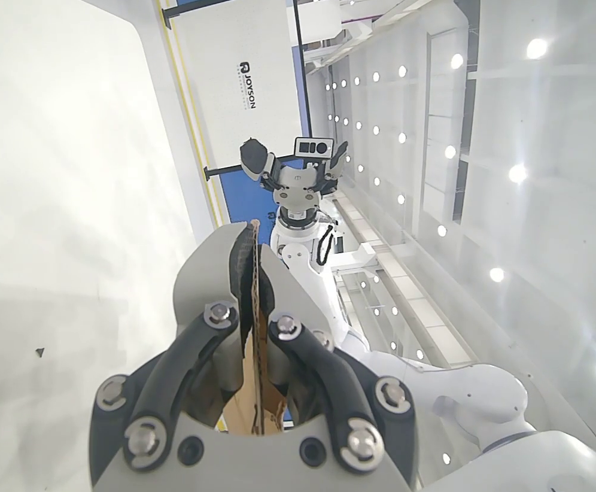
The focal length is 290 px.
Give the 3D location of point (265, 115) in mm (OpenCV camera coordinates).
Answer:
(-313, -1268, 2757)

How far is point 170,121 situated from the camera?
2199mm

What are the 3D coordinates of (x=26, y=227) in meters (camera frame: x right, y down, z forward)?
(-0.215, -0.015, 0.193)

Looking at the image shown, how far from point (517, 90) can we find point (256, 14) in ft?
12.293

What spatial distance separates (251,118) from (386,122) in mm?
5109

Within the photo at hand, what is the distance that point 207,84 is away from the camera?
2.593 m

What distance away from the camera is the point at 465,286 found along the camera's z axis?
5.708m

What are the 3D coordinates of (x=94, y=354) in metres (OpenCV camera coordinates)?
(-0.201, 0.108, 0.253)

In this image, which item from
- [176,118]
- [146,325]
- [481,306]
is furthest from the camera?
[481,306]

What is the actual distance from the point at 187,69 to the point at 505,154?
4.511 metres

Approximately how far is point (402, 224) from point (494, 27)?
13.226 feet

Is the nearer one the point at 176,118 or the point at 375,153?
the point at 176,118

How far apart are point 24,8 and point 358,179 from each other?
8.449 m

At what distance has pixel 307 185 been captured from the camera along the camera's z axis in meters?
0.427

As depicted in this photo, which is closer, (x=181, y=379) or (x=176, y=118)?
(x=181, y=379)

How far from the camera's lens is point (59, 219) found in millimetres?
230

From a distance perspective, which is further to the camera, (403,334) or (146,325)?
(403,334)

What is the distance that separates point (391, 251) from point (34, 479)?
7.529m

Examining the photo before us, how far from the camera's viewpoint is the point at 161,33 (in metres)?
2.230

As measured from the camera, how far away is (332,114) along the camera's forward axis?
7765mm

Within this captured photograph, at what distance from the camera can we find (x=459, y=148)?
5.327 meters

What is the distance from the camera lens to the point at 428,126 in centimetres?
582.0

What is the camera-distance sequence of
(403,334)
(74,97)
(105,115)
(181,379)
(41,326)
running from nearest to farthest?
(181,379)
(41,326)
(74,97)
(105,115)
(403,334)
